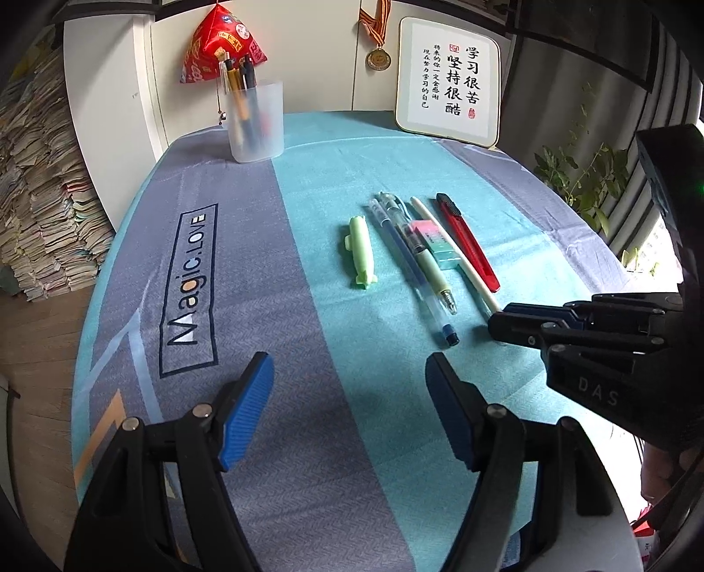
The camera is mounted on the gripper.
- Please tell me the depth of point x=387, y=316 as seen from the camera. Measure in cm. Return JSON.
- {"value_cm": 15.9}
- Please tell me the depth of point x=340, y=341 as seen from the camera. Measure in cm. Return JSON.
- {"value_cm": 14.6}
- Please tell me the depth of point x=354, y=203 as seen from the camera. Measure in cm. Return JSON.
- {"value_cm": 23.3}
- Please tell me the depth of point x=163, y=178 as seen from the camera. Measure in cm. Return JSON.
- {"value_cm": 25.9}
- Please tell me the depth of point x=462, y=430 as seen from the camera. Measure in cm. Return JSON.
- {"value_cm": 7.2}
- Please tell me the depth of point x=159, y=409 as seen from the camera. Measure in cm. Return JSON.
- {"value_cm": 10.7}
